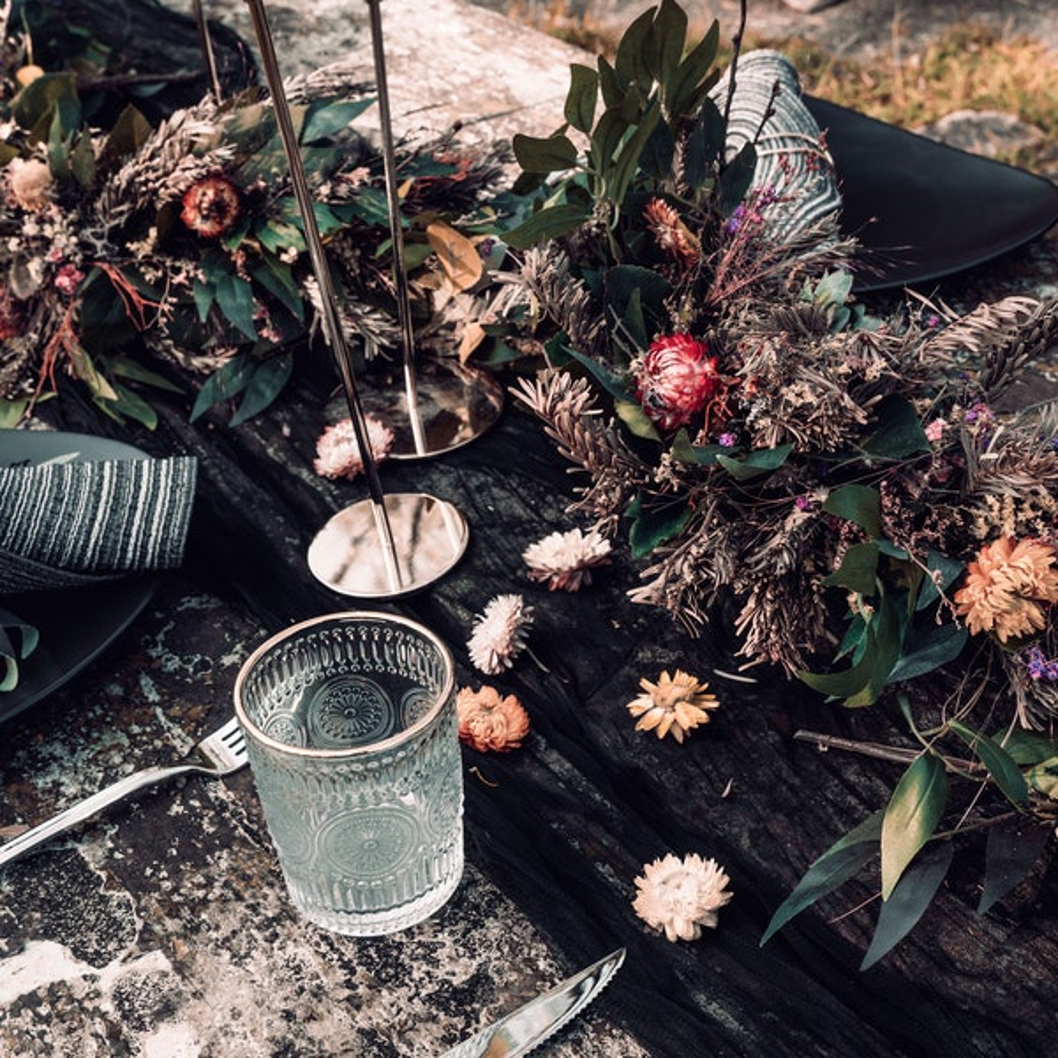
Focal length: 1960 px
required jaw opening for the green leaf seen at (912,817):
2.2 centimeters
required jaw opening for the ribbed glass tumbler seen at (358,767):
8.5 centimeters
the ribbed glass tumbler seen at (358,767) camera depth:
77.3 centimeters
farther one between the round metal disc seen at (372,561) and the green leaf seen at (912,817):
the round metal disc
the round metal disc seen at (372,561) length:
8.4 centimeters
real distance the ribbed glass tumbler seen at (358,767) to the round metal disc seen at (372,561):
25.2 centimeters
